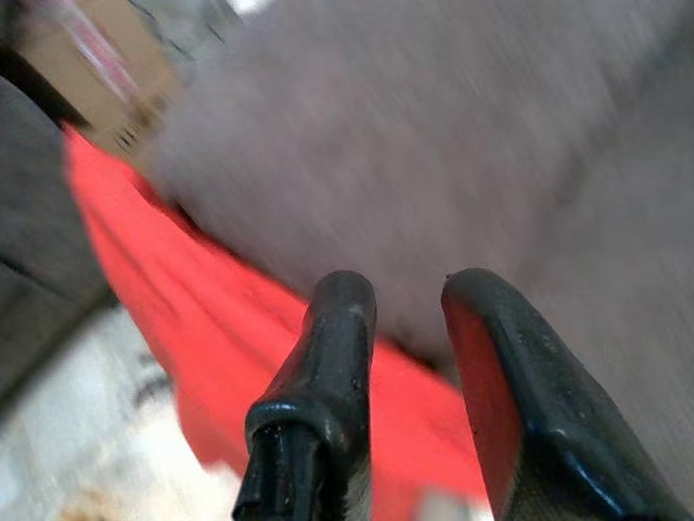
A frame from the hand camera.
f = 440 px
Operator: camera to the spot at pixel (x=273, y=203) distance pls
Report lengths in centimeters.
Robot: 25.2 cm
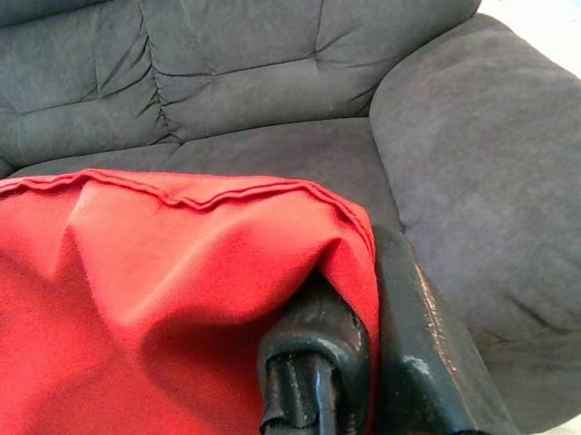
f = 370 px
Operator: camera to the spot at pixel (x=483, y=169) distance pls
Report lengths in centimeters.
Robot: 38.1 cm
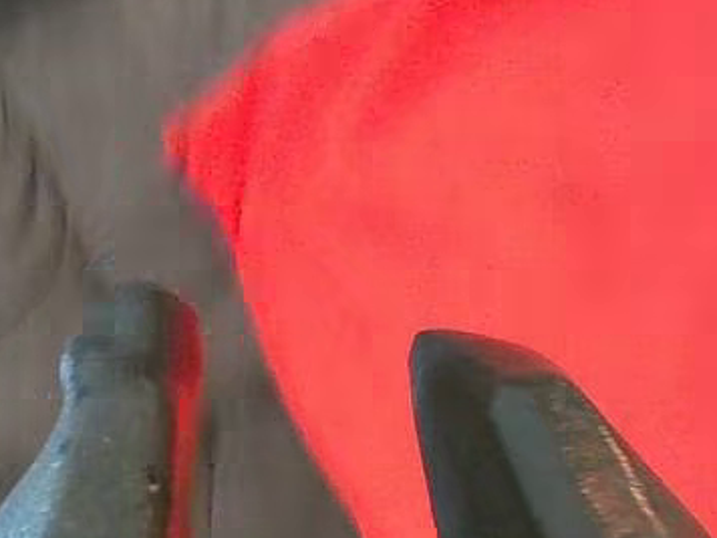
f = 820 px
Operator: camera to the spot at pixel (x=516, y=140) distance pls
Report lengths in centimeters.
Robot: 42.0 cm
